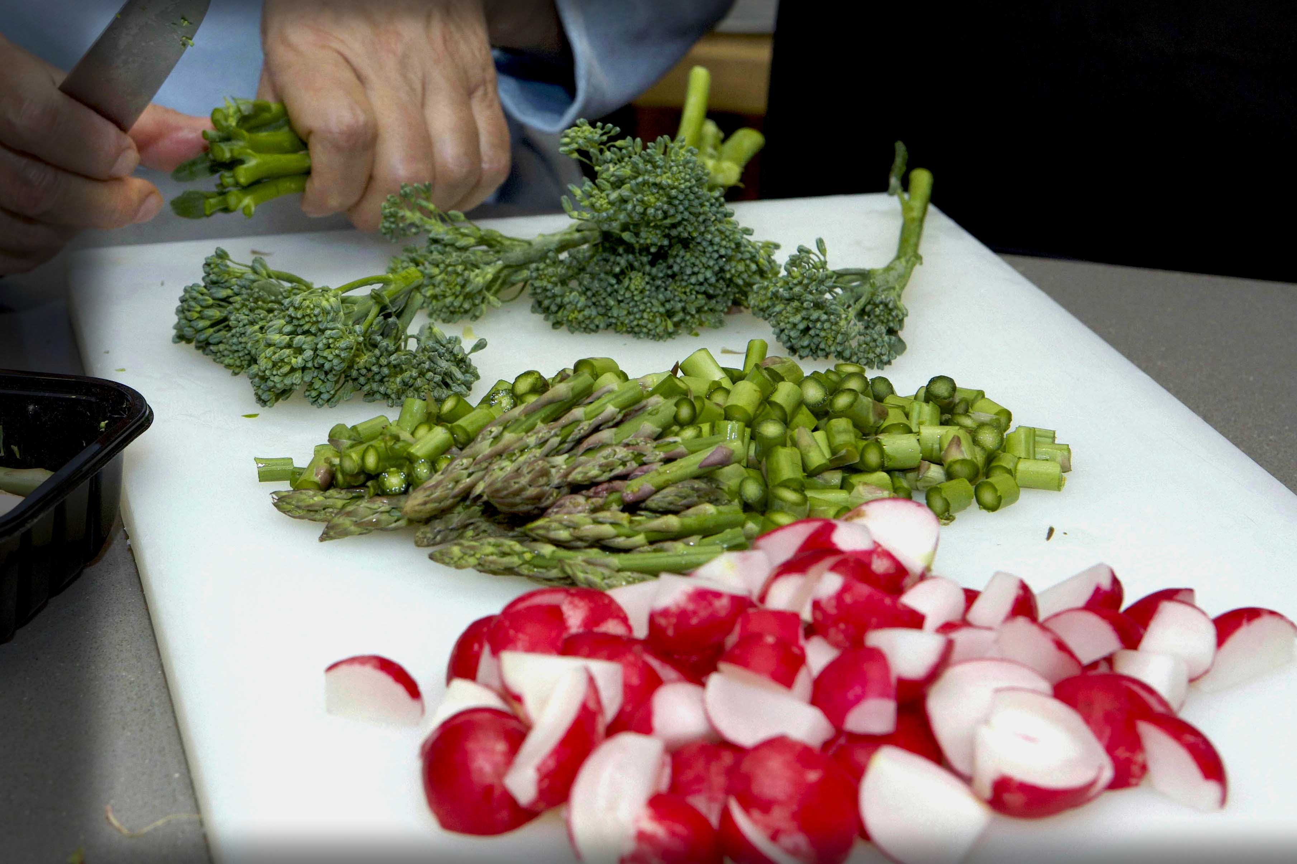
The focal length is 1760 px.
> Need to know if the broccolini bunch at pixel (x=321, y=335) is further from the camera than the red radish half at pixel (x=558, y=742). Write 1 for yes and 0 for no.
1
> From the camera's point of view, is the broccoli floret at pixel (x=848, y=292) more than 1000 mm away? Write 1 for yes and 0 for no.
0
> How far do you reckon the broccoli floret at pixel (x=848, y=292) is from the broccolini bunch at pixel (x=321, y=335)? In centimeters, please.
21.8 cm.
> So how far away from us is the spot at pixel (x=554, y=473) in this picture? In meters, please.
0.581 m.
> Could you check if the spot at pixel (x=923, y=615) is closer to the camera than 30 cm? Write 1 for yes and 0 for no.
0
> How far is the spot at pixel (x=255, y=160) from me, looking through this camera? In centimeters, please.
75.6 cm.
